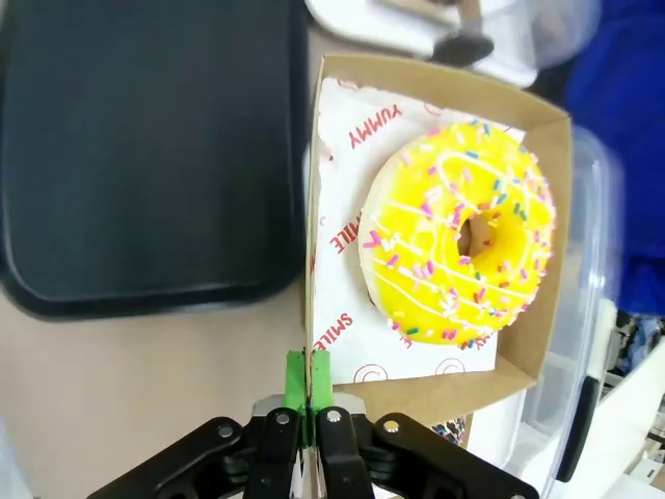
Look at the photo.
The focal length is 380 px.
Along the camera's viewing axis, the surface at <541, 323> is 6 inches out.
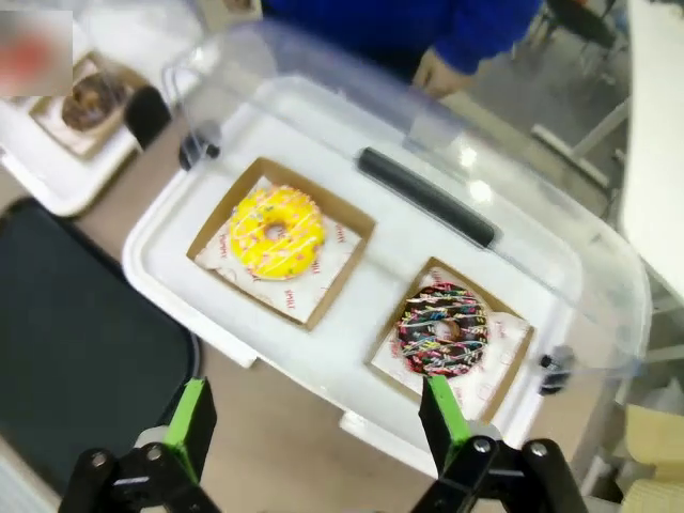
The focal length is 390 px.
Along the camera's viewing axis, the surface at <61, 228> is 14 inches out.
